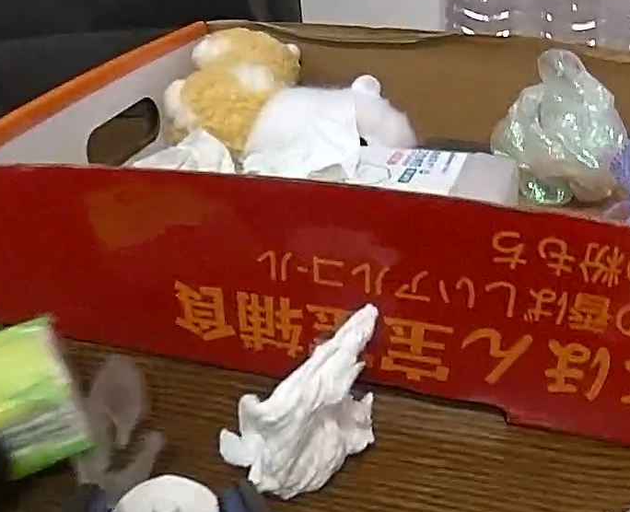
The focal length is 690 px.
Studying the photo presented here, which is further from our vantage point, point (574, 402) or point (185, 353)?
point (185, 353)

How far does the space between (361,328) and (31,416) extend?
8.8 centimetres

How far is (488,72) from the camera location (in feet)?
1.17

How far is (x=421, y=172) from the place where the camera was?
242 millimetres

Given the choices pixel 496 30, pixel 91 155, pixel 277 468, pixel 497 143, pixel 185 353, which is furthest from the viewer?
pixel 496 30

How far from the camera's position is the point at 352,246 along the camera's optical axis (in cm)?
18.0

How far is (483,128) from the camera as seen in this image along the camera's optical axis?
1.220 feet

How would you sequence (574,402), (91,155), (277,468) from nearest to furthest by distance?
(277,468), (574,402), (91,155)

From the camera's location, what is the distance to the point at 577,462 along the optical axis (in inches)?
7.14

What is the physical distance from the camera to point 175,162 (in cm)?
27.5

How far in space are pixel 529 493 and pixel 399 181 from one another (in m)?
0.11

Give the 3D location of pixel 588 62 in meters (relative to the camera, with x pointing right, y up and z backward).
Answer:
(0.151, 0.106, -0.341)

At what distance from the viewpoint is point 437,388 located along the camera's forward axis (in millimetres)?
197

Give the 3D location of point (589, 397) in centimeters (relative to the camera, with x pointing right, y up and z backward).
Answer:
(7.9, -3.7, -18.0)

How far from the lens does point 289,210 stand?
0.18m

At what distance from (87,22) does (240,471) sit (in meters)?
0.38

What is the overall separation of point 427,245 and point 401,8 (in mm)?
393

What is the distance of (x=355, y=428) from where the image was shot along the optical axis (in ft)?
0.59

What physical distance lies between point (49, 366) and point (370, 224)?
0.308 feet

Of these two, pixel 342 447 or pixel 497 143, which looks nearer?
pixel 342 447

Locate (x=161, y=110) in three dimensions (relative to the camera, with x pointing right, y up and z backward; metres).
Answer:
(-0.076, 0.075, -0.340)

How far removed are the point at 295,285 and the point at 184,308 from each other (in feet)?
0.13

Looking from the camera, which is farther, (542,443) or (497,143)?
(497,143)
